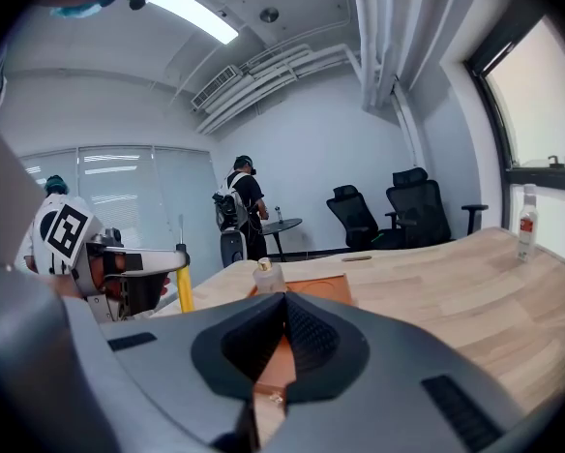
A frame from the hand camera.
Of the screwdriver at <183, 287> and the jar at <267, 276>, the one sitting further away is the jar.
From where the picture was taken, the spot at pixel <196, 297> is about 0.53 m away.
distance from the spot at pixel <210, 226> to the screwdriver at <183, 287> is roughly 2.43 m
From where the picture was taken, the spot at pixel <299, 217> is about 2.25 m away.
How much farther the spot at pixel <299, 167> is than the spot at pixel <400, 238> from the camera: 0.97 m.
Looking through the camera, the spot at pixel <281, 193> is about 2.28 m away.
